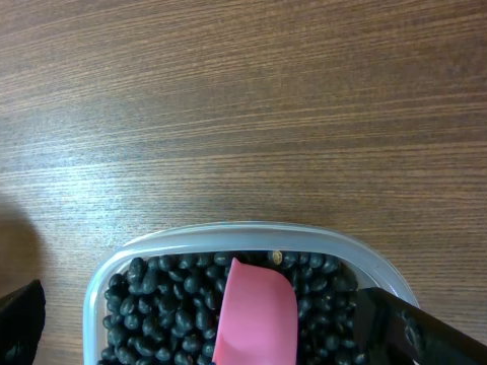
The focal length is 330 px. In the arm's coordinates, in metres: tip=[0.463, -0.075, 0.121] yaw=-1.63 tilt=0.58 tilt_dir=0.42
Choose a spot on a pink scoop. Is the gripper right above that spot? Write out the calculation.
Pink scoop: pixel (258, 310)
Spot straight below the gripper: (246, 263)
Gap right in the picture: about 0.007 m
Gap up in the picture: about -0.018 m
Picture right, in the arm's axes = (cos(yaw), sin(yaw)) = (cos(-1.63), sin(-1.63)) = (-0.059, -0.998)
Picture up, in the arm's axes = (-sin(yaw), cos(yaw)) = (0.998, -0.059)
Move = gap right * picture right + gap up * picture up = 0.007 * (-0.059, -0.998) + (-0.018) * (0.998, -0.059) = (-0.018, -0.006) m
Target = tip + move = (0.463, -0.075) + (-0.018, -0.006) = (0.445, -0.081) m
Distance to move = sqrt((-0.018)^2 + (-0.006)^2) = 0.019 m
Lined up (within 0.02 m)? 0.019 < 0.02, so yes
